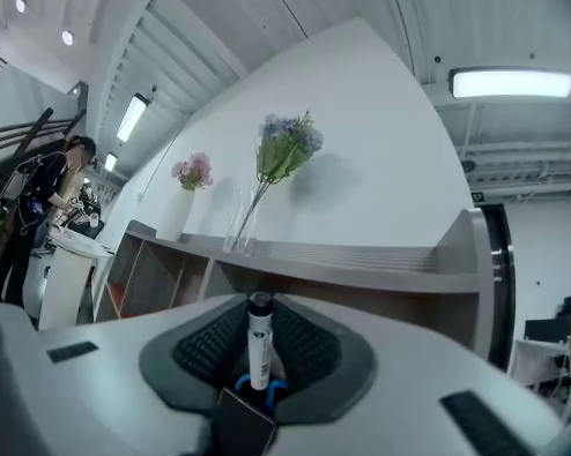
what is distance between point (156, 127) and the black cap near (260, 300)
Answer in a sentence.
Point (156, 127) and the black cap near (260, 300) are 295.6 cm apart.

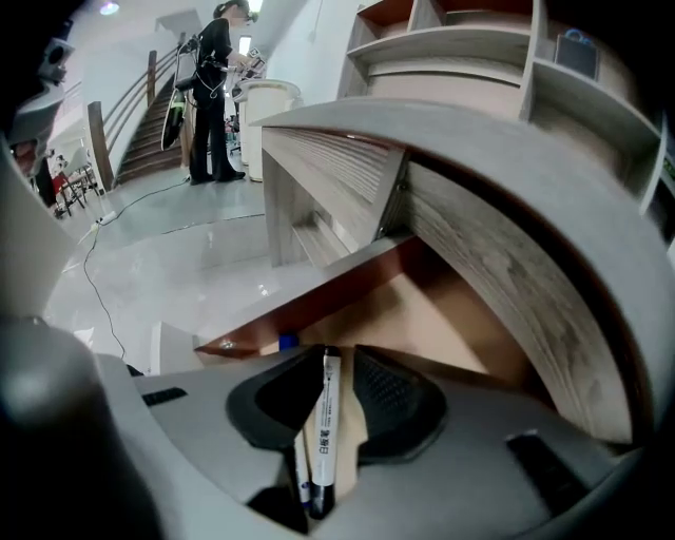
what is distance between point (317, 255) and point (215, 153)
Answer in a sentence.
Point (317, 255) and point (215, 153) are 118.3 cm apart.

